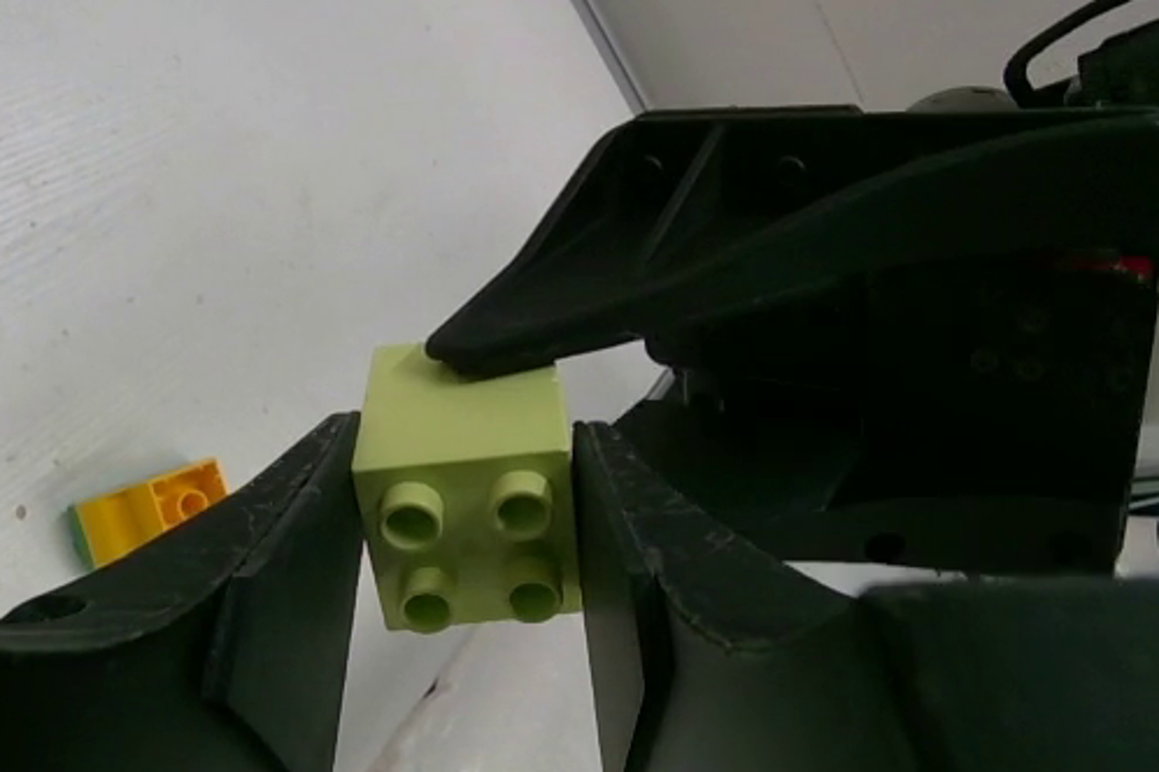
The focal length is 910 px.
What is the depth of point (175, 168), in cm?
46.0
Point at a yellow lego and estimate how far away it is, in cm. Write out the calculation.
Location: (119, 522)
Opposite edges: (79, 538), (224, 487)
Apparent span = √((224 - 79)² + (538 - 487)²) = 154 px
Physical span ≈ 6.2 cm
Distance = focal length × physical span / apparent span = 910 × 6.2 / 154 = 36.6 cm
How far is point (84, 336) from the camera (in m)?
0.408
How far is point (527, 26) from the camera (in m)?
0.697
